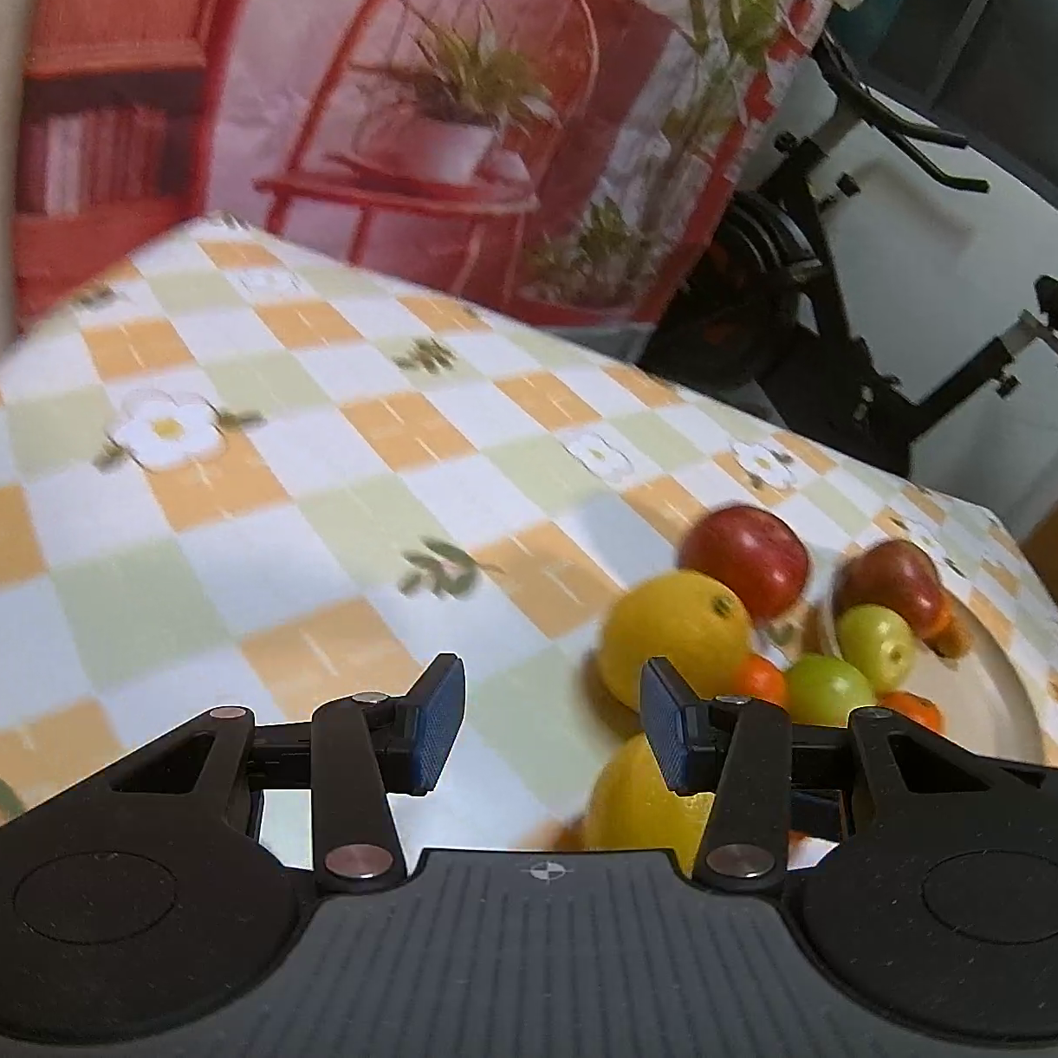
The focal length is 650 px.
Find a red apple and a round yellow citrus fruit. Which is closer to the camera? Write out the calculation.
Red apple: pixel (743, 547), depth ≈ 27.1 cm
Round yellow citrus fruit: pixel (684, 618), depth ≈ 22.0 cm
Comparison: 22.0 < 27.1
Closer to the camera: round yellow citrus fruit
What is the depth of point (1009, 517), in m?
1.27
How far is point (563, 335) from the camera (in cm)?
122.0
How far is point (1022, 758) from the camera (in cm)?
30.3
